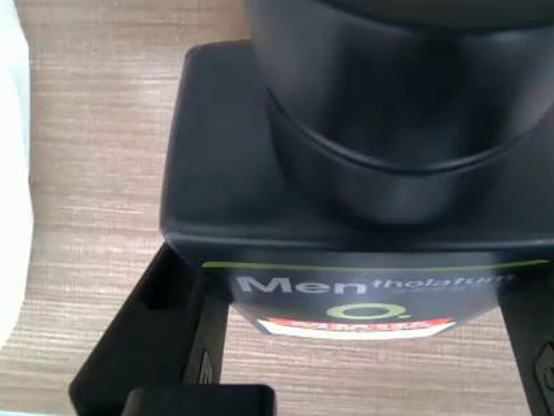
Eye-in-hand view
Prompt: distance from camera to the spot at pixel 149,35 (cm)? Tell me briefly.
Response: 30.7 centimeters, roughly.

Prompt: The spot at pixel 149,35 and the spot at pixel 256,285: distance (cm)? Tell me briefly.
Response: 27.2 centimeters or so.

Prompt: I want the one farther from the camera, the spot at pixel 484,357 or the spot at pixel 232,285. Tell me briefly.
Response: Farther: the spot at pixel 484,357

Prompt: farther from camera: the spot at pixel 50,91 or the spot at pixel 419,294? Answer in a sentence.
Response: My answer is the spot at pixel 50,91.

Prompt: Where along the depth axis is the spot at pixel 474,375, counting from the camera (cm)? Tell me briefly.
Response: Maybe 29.1 centimeters.

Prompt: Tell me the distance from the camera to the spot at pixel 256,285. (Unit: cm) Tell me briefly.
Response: Estimated at 8.8 centimeters.

